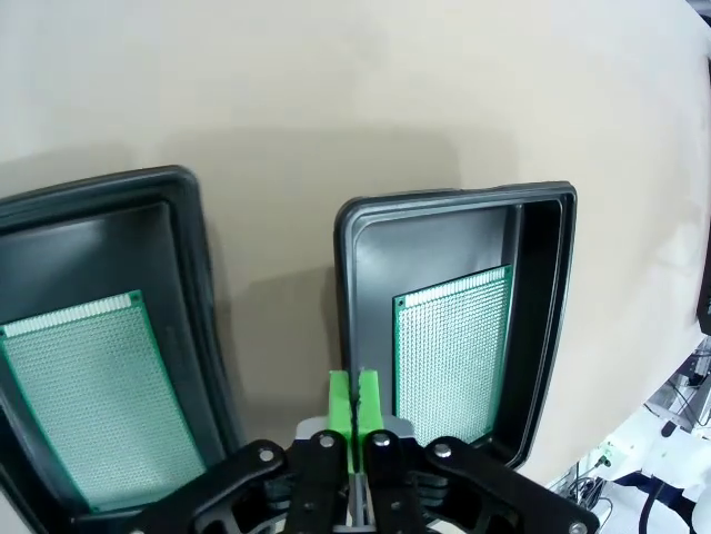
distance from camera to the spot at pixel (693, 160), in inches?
~15.1 inches

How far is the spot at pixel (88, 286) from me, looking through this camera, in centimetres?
~14.5 centimetres

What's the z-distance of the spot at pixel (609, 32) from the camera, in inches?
~10.0 inches

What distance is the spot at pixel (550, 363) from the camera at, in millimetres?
~189 millimetres

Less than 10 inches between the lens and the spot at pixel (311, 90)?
yes

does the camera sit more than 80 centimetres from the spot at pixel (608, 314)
no

